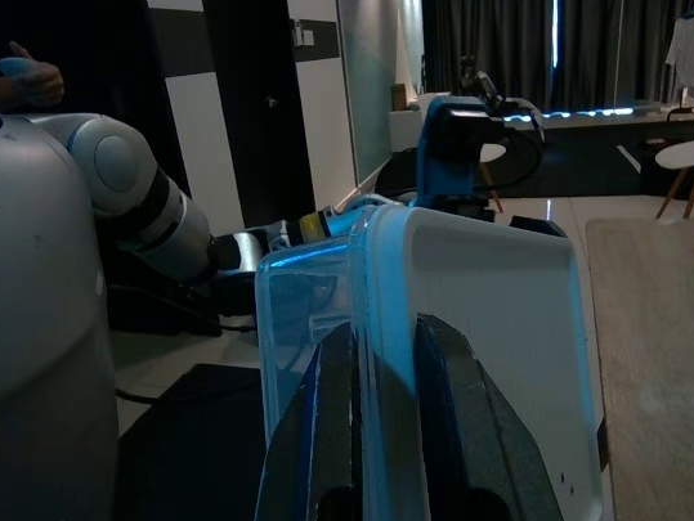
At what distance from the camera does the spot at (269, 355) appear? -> 144 mm
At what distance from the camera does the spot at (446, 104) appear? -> 416 mm
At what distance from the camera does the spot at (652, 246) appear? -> 759 mm
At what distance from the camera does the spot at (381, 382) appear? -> 101 mm
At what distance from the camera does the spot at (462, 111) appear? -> 414 mm
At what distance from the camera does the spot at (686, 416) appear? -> 427 mm
